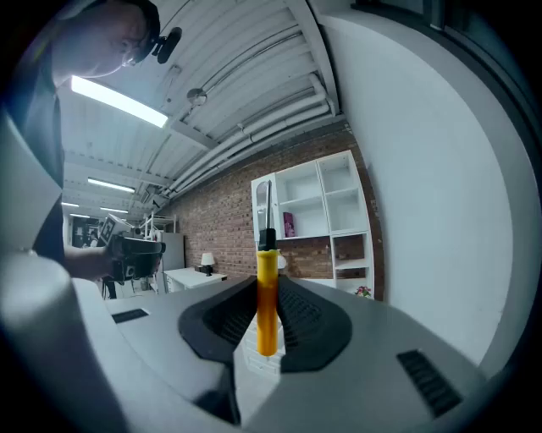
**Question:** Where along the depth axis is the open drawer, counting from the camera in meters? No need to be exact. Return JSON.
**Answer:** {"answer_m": null}

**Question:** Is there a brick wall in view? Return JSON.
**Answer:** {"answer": true}

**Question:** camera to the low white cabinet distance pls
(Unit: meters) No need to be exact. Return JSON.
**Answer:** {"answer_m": 1.8}

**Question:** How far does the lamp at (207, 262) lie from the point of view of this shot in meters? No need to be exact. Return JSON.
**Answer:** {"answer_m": 1.8}

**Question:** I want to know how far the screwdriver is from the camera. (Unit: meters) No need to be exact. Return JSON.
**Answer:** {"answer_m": 0.1}

